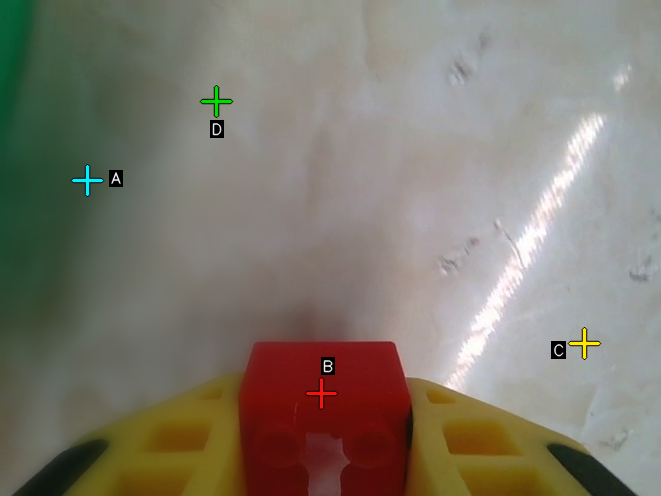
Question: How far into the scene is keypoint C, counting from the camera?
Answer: 121 mm

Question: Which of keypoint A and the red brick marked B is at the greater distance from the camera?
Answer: Keypoint A

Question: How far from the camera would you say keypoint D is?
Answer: 109 mm

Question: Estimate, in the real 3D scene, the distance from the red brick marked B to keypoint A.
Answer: 92 mm

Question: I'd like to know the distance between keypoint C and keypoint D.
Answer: 128 mm

